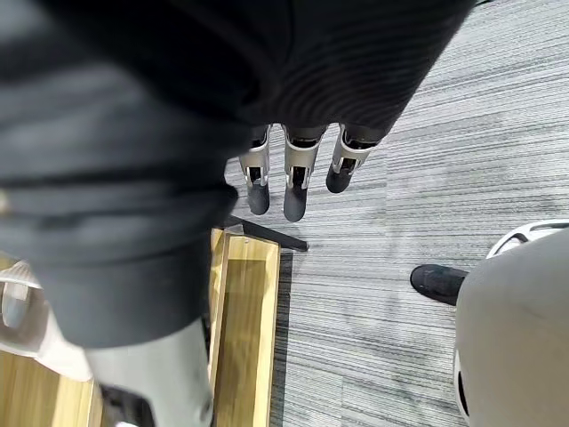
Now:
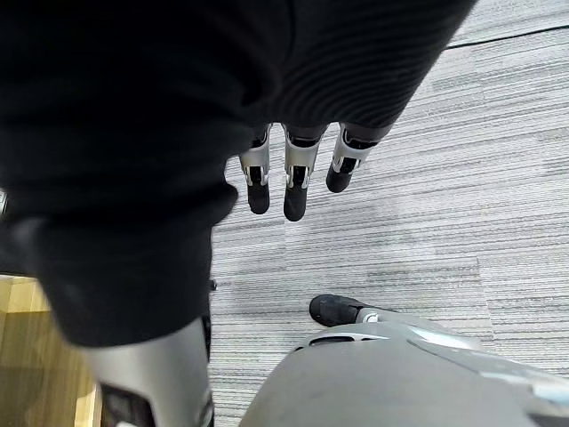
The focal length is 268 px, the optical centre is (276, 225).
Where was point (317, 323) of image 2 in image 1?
[419, 293]
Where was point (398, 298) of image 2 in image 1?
hidden
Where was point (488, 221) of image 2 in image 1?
out of view
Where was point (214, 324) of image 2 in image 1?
[305, 283]
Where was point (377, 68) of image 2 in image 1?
on the gripper
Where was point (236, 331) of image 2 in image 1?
[327, 292]
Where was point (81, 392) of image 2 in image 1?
hidden
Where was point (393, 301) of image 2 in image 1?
hidden
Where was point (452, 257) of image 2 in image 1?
out of view
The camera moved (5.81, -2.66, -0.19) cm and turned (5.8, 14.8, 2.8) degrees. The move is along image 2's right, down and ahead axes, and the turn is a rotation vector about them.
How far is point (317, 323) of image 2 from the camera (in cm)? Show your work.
Same point in image 1: (419, 293)
Lens distortion: small
Corrected for the turn = (419, 293) rotated by (-5.8, -14.8, -2.8) degrees = (345, 310)
Disparity in x = 345 − 317 = 28 px
Pixels from centre = 345 − 276 = 69 px
Depth = (focal length × move right − pixels from centre × move ahead) ÷ disparity = (268 × 5.81 − 69 × (-0.19)) ÷ 28 = (1557.08 − (-13.11)) ÷ 28 = 1570.19 ÷ 28 = 56.1 cm
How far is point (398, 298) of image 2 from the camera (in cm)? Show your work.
Same point in image 1: hidden, so can't triangulate
Depth ≈ 52.1 cm
